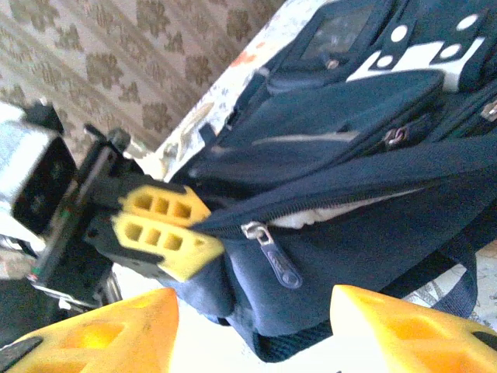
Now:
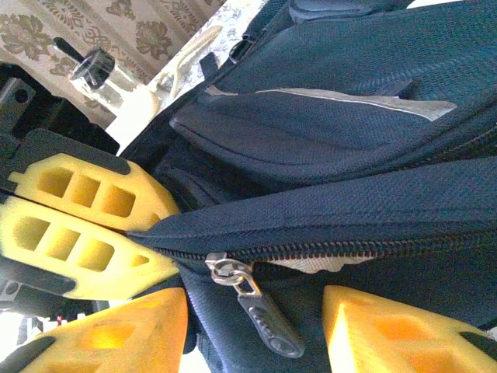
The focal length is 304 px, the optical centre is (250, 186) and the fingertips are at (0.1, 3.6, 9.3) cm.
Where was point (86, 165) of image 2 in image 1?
[160, 190]
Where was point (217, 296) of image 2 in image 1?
[248, 255]
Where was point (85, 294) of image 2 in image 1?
[170, 264]
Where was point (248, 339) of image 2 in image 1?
[271, 282]
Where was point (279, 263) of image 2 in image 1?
[281, 223]
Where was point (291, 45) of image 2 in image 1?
[271, 110]
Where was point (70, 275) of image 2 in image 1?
[160, 253]
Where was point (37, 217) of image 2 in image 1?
[136, 223]
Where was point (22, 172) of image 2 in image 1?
[125, 197]
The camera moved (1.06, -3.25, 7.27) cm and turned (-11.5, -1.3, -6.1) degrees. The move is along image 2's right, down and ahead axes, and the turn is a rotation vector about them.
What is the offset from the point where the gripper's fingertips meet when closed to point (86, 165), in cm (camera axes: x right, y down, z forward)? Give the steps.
Same point in image 1: (160, 190)
Lens distortion: small
Corrected for the turn = (160, 190) rotated by (11.5, 1.3, 6.1) degrees = (169, 119)
Parallax in x = 169 − 86 = 83 px
Pixels from centre = 169 − 250 = -81 px
Depth = (focal length × move right − pixels from centre × move ahead) ÷ parallax = (304 × 1.06 − (-81) × 7.27) ÷ 83 = (322.24 − (-588.87)) ÷ 83 = 911.11 ÷ 83 = 11.0 cm
Right of the camera = (x − centre x) × depth ÷ focal length = (86 − 250) × 11.0 ÷ 304 = -5.9 cm
Down from the camera = (y − centre y) × depth ÷ focal length = (165 − 186) × 11.0 ÷ 304 = -0.8 cm
Offset = (right, down, depth) − fingertips = (-5.9, -0.8, 11.0) − (0.1, 3.6, 9.3) = (-6.0, -4.4, 1.7) cm
Between the fingers? no
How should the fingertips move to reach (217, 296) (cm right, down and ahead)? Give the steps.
Same point in image 1: (248, 255)
Lens distortion: small
Corrected for the turn = (248, 255) rotated by (11.5, 1.3, 6.1) degrees = (251, 193)
Parallax in y = 193 − 296 = -103 px
Pixels from centre = 193 − 186 = 7 px
Depth = (focal length × move down − pixels from centre × move ahead) ÷ parallax = (304 × (-3.25) − 7 × 7.27) ÷ (-103) = (-988 − 50.89) ÷ (-103) = -1038.89 ÷ (-103) = 10.1 cm
Right of the camera = (x − centre x) × depth ÷ focal length = (217 − 250) × 10.1 ÷ 304 = -1.1 cm
Down from the camera = (y − centre y) × depth ÷ focal length = (296 − 186) × 10.1 ÷ 304 = 3.7 cm
Offset = (right, down, depth) − fingertips = (-1.1, 3.7, 10.1) − (0.1, 3.6, 9.3) = (-1.2, 0.1, 0.8) cm
Between the fingers? maybe
